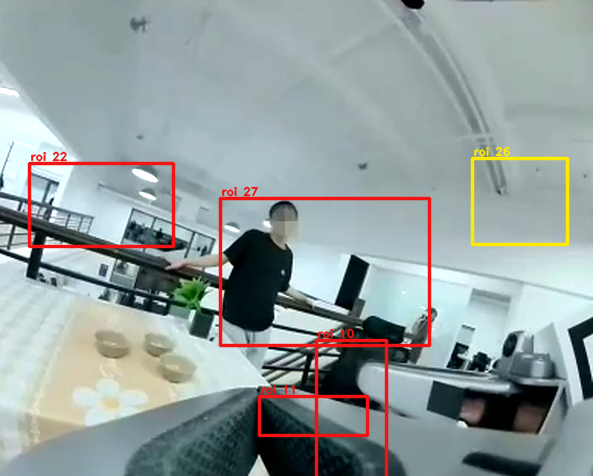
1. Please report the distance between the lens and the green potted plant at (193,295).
The green potted plant at (193,295) sits about 0.90 meters away.
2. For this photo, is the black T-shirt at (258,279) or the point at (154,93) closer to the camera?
It's the black T-shirt at (258,279).
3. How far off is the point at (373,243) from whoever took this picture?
Estimated at 4.10 meters.
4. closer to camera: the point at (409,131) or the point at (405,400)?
The point at (405,400) is closer to the camera.
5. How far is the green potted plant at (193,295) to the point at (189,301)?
The distance is about 0.03 meters.
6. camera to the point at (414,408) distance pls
Close to 0.12 meters.
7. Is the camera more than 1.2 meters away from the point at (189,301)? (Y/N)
N
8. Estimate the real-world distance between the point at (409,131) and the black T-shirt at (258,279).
approx 2.97 meters
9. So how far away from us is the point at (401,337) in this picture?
About 1.58 meters from the camera.
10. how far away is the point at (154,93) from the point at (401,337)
~4.51 meters
